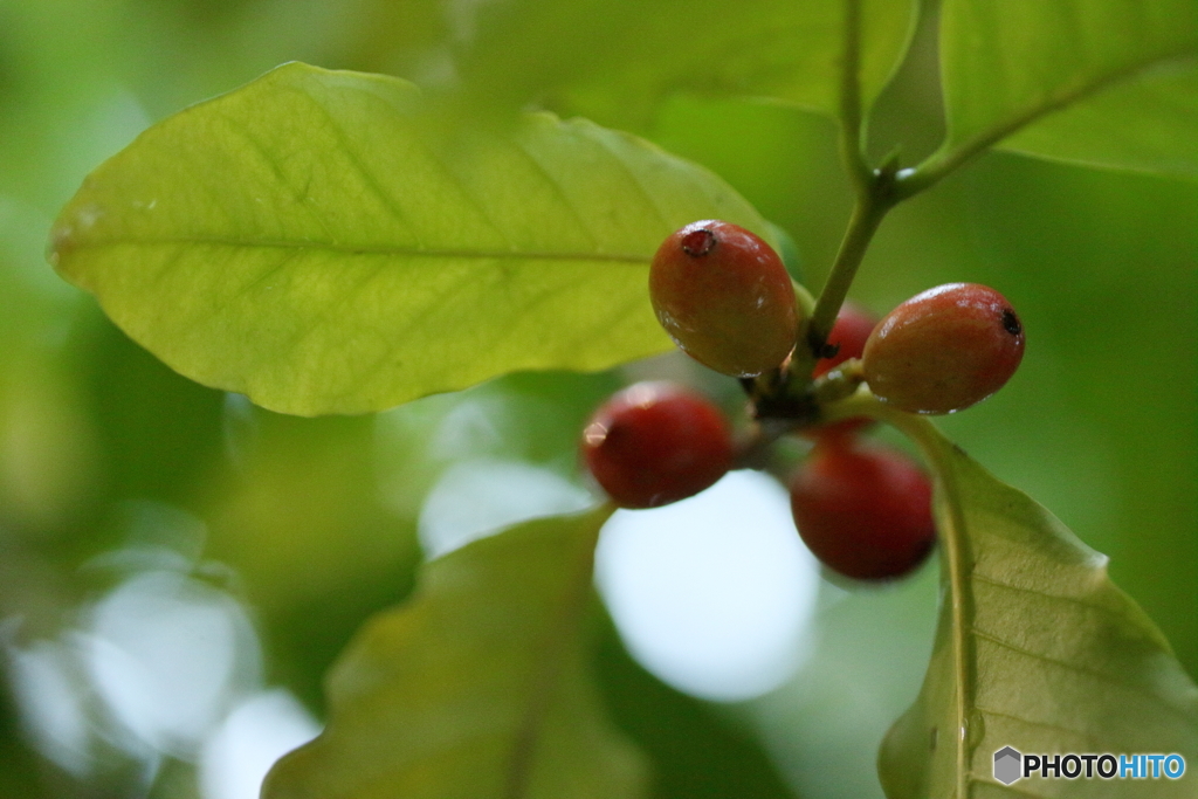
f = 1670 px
**Give me the range from the camera to the green leaf at <374, 243>.
(A) 9 inches (B) 6 inches**
B

**Is the green leaf at <374, 243> small enough across to fit a 2 inches opening?
(A) Yes (B) No**
A

**Planning a pinch grasp: is the cluster of berries narrower than the 0.56 inches finger gap?
(A) Yes (B) No**
B

